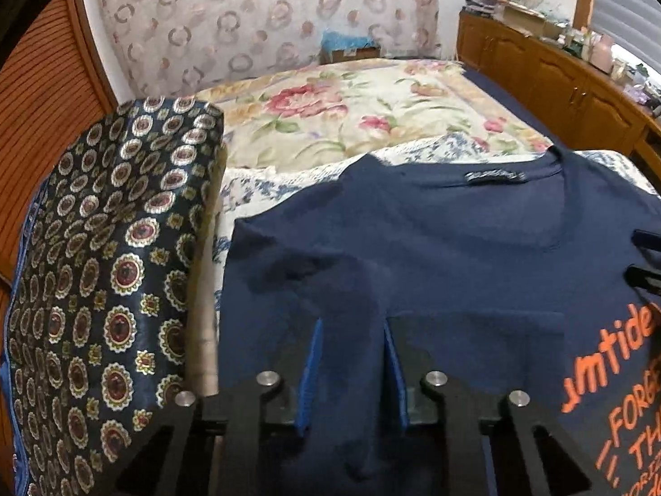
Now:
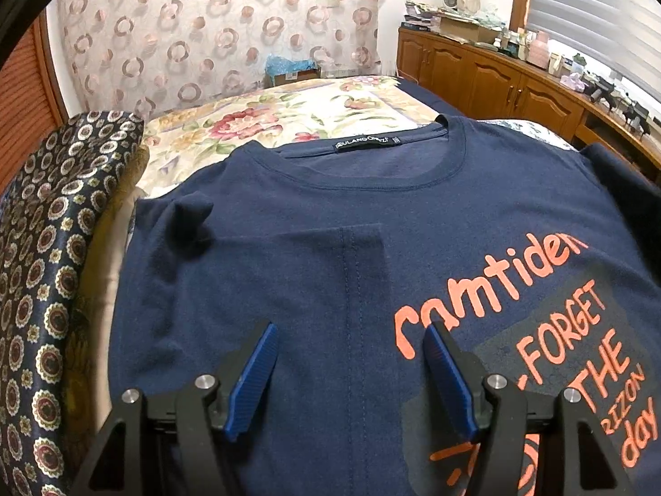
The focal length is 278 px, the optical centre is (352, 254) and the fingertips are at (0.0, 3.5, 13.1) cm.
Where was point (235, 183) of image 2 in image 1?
[360, 214]
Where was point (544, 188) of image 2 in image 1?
[640, 247]
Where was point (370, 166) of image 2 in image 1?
[503, 209]
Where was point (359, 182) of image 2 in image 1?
[498, 234]
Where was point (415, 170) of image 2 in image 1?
[543, 221]
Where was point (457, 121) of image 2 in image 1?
[571, 158]
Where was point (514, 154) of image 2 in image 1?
[615, 201]
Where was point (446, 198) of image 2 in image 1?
[571, 260]
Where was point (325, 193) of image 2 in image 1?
[468, 245]
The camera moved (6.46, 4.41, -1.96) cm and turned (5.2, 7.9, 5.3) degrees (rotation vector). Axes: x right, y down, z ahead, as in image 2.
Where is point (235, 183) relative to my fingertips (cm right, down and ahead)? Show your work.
Match in image 1: (360, 214)
Lens distortion: too large to triangulate
Estimated depth: about 18.5 cm
Right of the camera: about -8.5 cm
Down from the camera: about -5.2 cm
From the fingertips = (right, down, depth) - fingertips = (-8.5, -5.2, 18.5) - (0.0, 3.5, 13.1) = (-8.5, -8.7, 5.4) cm
Between the fingers? no
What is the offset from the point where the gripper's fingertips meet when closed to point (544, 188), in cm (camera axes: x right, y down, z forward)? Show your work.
Match in image 1: (640, 247)
Lens distortion: large, but it has little effect on this depth
Corrected for the turn = (640, 247) rotated by (-5.2, -7.9, -5.3) degrees = (569, 250)
Shift in y = 250 - 188 = 62 px
Pixels from centre = 250 - 254 = -4 px
Depth = (focal length * move down - pixels from centre * move ahead) / shift = (278 * 4.41 - (-4) * (-1.96)) / 62 = (1225.98 - 7.84) / 62 = 1218.14 / 62 = 19.6 cm
Right of the camera: about 16.8 cm
Down from the camera: about -5.8 cm
From the fingertips = (right, down, depth) - fingertips = (16.8, -5.8, 19.6) - (0.0, 3.5, 13.1) = (16.8, -9.3, 6.5) cm
Between the fingers? no
